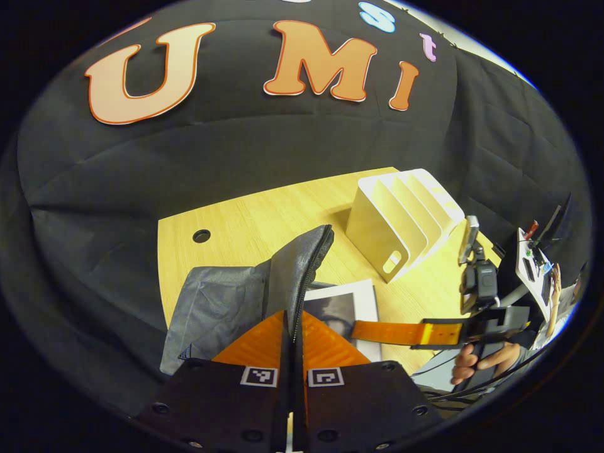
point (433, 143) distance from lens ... 0.961 metres
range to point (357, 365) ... 0.065 metres
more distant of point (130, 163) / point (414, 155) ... point (414, 155)
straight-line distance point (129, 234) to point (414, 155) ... 1.419 metres
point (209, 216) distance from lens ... 0.628 metres
